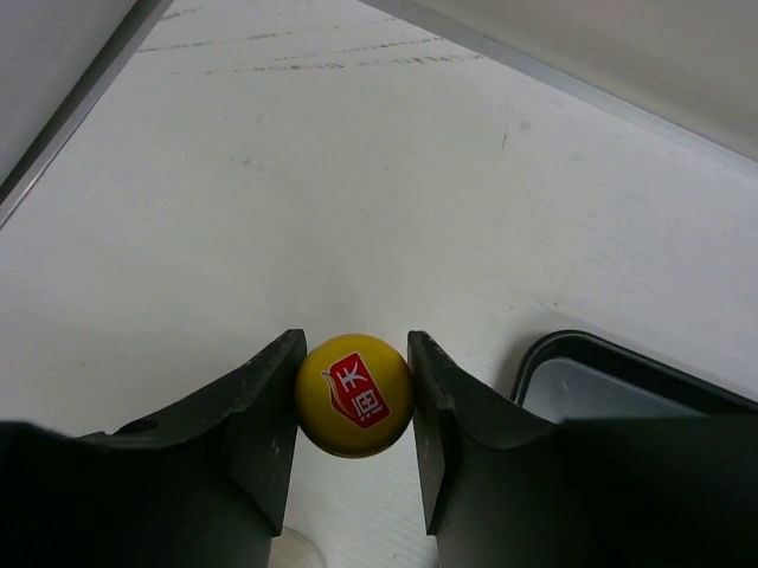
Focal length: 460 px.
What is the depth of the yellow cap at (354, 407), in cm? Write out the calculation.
True size: about 3.2 cm
Opposite edges: (354, 334), (354, 456)
Apparent size = 456 - 334 = 122 px
Depth = focal length * true size / apparent size = 460 * 3.2 / 122 = 12.1 cm
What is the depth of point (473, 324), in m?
0.326
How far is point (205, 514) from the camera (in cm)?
6.5
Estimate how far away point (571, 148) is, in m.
0.366
